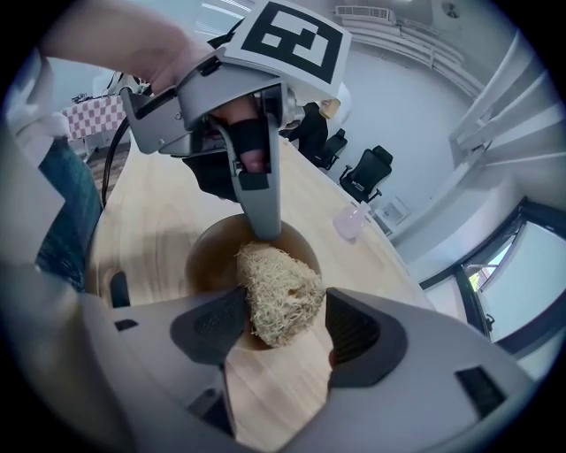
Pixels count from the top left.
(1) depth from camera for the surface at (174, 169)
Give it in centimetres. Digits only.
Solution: 22.7
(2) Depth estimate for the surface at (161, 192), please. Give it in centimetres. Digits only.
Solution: 18.2
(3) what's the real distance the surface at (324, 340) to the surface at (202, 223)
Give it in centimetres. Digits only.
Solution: 24.5
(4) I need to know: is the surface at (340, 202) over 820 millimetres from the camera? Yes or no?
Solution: No.
